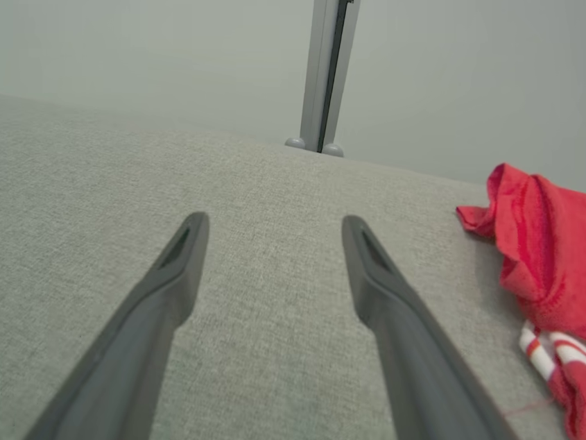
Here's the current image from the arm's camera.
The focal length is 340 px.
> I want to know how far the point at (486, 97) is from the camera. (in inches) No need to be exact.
Around 20 inches.
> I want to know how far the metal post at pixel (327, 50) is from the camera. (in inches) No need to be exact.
Around 21 inches.
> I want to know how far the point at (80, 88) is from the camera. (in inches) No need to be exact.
Around 27 inches.
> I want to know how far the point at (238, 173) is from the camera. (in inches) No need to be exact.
Around 11 inches.
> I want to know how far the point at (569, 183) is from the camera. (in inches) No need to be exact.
Around 21 inches.
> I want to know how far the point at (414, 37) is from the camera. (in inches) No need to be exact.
Around 19 inches.
